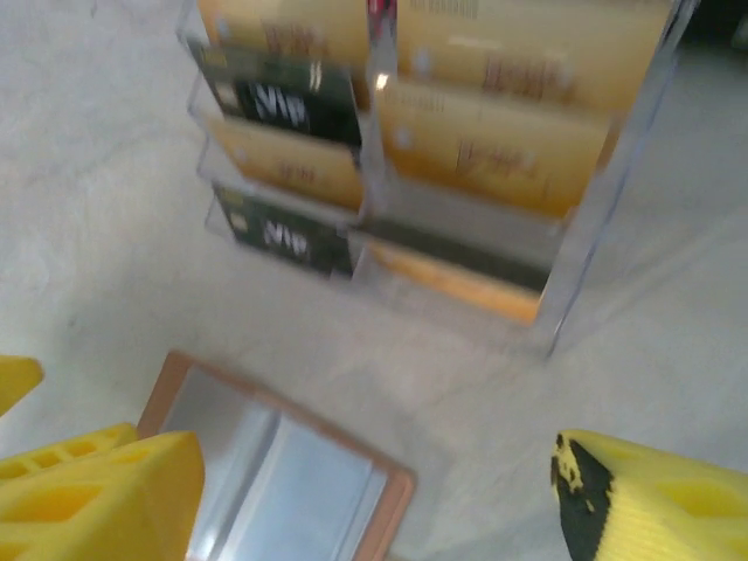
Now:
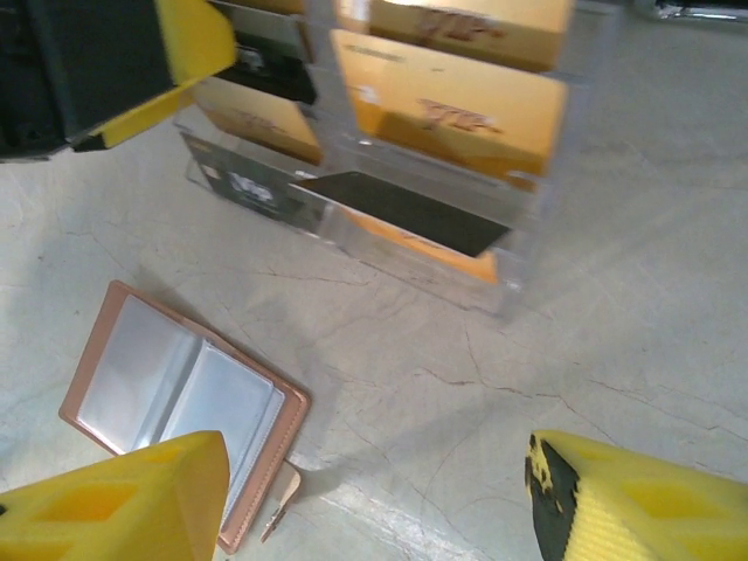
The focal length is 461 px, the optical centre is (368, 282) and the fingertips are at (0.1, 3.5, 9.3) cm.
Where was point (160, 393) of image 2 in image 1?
[230, 478]
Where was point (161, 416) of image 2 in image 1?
[230, 506]
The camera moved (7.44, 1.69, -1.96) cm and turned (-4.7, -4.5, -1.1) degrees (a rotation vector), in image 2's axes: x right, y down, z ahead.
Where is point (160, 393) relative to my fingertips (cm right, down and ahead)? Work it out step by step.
Match in image 1: (230, 478)
Lens distortion: small
With the camera's turn undone = (230, 478) rotated by (4.7, 4.5, 1.1) degrees = (269, 429)
Disparity in x = 269 - 160 = 109 px
Pixels from centre = 269 - 368 = -99 px
Depth = (focal length * move right - pixels from centre * move ahead) / disparity = (461 * 7.44 - (-99) * (-1.96)) / 109 = (3429.84 - 194.04) / 109 = 3235.8 / 109 = 29.7 cm
Right of the camera = (x - centre x) * depth / focal length = (160 - 368) * 29.7 / 461 = -13.4 cm
Down from the camera = (y - centre y) * depth / focal length = (393 - 282) * 29.7 / 461 = 7.2 cm
Offset = (right, down, depth) - fingertips = (-13.4, 7.2, 29.7) - (0.1, 3.5, 9.3) = (-13.5, 3.7, 20.4) cm
Would the fingertips close on that exact spot? no
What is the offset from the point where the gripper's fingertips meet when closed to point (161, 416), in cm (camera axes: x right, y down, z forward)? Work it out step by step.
Match in image 1: (230, 506)
Lens distortion: small
With the camera's turn undone = (230, 506) rotated by (4.7, 4.5, 1.1) degrees = (269, 455)
Disparity in x = 269 - 161 = 108 px
Pixels from centre = 269 - 368 = -99 px
Depth = (focal length * move right - pixels from centre * move ahead) / disparity = (461 * 7.44 - (-99) * (-1.96)) / 108 = (3429.84 - 194.04) / 108 = 3235.8 / 108 = 30.0 cm
Right of the camera ≈ -13.6 cm
Down from the camera ≈ 8.8 cm
Offset = (right, down, depth) - fingertips = (-13.6, 8.8, 30.0) - (0.1, 3.5, 9.3) = (-13.7, 5.3, 20.7) cm
Would the fingertips close on that exact spot? no
